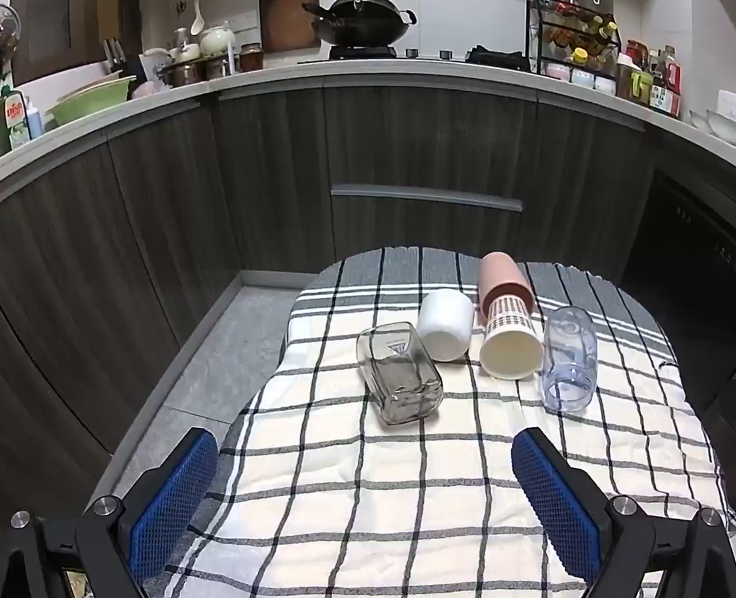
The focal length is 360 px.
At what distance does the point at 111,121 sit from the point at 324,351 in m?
0.716

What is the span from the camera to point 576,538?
0.188 ft

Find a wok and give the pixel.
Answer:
[363,22]

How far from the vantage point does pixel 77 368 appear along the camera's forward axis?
57.8 centimetres

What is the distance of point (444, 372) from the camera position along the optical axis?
40.6cm

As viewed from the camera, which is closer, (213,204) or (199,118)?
(199,118)

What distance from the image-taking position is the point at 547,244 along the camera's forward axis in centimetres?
104.6

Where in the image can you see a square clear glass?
(399, 380)

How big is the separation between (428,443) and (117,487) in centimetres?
88.1

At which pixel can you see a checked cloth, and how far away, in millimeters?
(398, 516), 266 millimeters

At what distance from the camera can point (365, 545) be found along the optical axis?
9.59 inches

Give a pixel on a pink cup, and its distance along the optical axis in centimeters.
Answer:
[503,278], 43.9 centimeters

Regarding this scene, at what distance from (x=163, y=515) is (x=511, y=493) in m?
0.310

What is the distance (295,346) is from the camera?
442 mm

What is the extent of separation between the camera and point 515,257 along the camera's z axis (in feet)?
3.597

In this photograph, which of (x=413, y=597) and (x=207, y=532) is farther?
(x=207, y=532)

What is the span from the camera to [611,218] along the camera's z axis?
0.928 meters

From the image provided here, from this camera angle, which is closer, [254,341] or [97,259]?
[97,259]

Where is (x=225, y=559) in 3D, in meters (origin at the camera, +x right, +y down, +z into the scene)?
(-0.122, 0.219, 0.225)

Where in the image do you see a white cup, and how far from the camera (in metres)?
[446, 325], 0.385 metres

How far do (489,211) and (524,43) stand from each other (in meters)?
0.844

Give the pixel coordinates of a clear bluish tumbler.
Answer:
[570,365]

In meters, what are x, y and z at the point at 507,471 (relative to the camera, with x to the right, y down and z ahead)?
(0.137, 0.164, 0.296)
